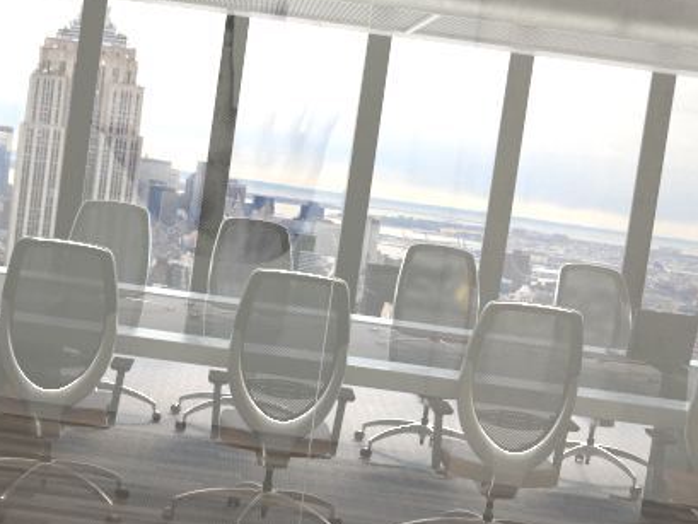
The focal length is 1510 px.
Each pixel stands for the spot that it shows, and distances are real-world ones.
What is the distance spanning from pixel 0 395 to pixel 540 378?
131 centimetres

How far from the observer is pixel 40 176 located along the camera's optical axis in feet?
11.8

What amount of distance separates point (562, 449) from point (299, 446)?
64cm

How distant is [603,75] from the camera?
12.1ft

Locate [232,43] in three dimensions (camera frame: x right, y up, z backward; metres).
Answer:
(-0.28, 0.52, -3.61)

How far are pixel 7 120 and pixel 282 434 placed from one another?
101 cm

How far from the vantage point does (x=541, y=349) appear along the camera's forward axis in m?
3.73

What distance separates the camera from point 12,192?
361 cm

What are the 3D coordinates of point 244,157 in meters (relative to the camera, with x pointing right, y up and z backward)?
(-0.25, 0.25, -3.64)

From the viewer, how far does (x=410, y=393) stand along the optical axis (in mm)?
3715

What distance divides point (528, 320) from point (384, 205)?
45 centimetres

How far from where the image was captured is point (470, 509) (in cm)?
375

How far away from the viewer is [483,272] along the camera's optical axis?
3.70 m

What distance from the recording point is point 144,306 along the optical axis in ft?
12.0

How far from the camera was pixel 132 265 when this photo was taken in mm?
3644

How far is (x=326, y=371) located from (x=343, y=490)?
0.30 meters

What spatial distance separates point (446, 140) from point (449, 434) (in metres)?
0.72

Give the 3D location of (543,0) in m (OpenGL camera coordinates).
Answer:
(0.46, 0.62, -3.65)
